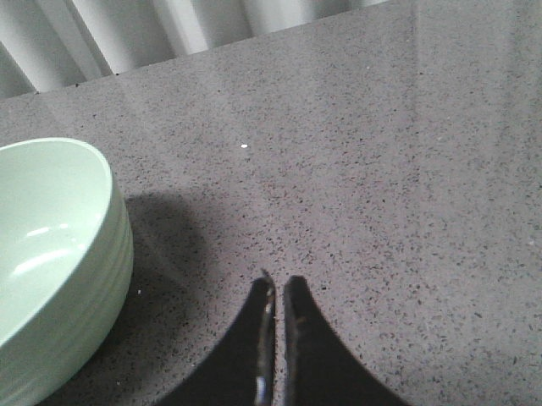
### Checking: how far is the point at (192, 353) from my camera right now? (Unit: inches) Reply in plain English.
About 10 in from the camera.

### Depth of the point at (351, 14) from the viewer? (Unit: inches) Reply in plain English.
22 in, roughly.

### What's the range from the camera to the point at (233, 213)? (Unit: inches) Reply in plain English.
Depth: 13 in.

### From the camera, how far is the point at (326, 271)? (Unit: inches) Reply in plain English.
Roughly 11 in.

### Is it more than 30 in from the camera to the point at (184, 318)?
no

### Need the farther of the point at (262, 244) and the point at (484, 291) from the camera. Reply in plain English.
The point at (262, 244) is farther.

